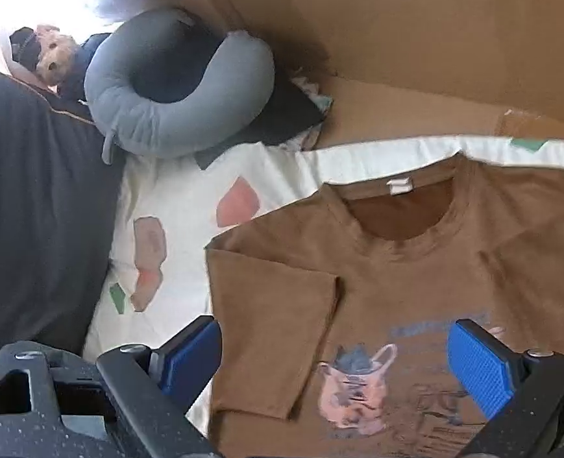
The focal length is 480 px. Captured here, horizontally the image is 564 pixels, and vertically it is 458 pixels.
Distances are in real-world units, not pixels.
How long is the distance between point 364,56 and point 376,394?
0.467 metres

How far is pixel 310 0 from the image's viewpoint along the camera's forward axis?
604 mm

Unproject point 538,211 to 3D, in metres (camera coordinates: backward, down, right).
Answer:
(-0.489, -0.019, 0.286)

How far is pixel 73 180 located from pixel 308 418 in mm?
485

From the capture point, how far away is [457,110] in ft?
2.058

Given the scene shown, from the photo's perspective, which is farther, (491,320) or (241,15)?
(241,15)

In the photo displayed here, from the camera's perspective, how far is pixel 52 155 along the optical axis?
2.243 ft

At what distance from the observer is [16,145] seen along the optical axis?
0.646m

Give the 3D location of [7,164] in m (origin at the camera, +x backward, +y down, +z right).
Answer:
(-0.640, -0.092, -0.416)

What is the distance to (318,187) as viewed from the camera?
656 mm

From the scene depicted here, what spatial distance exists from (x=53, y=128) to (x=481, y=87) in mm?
631

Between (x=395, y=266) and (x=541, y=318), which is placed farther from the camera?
(x=395, y=266)

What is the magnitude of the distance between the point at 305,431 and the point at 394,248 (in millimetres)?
246

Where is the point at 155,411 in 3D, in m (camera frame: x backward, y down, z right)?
(-0.074, 0.030, -0.021)

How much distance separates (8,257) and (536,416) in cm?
76.7

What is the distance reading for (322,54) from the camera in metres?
0.727

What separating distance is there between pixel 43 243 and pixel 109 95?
25.1cm

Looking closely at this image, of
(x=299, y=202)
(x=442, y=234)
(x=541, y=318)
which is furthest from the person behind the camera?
(x=299, y=202)

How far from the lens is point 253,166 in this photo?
26.38 inches

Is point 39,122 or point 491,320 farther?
point 39,122

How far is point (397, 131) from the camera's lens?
668 mm

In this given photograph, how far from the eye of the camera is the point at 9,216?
658 mm

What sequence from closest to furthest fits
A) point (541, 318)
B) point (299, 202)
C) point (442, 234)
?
point (541, 318) → point (442, 234) → point (299, 202)
